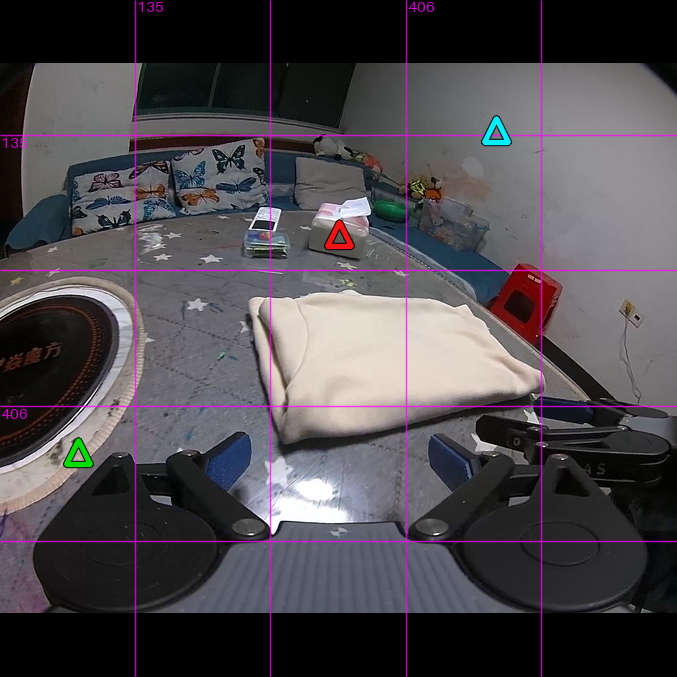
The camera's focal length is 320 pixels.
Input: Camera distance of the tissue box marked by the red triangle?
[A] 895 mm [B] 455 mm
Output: [B]
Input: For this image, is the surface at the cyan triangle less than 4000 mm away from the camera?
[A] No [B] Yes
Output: [B]
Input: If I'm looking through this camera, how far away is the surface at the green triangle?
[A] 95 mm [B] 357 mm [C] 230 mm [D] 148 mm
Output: [D]
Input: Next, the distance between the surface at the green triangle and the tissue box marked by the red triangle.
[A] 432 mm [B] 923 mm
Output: [A]
